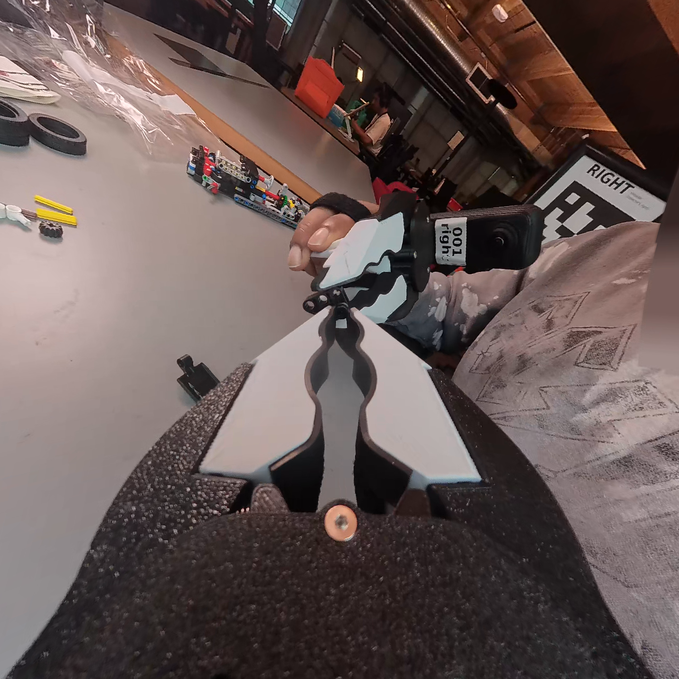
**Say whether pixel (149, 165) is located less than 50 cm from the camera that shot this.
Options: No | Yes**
Yes

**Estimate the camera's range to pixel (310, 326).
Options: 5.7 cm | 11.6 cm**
11.6 cm

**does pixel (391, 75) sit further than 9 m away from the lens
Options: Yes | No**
No

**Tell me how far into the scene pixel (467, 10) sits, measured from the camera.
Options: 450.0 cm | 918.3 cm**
450.0 cm

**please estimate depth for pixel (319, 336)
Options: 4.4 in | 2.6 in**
4.4 in

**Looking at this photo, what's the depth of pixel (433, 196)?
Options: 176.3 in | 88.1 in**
176.3 in

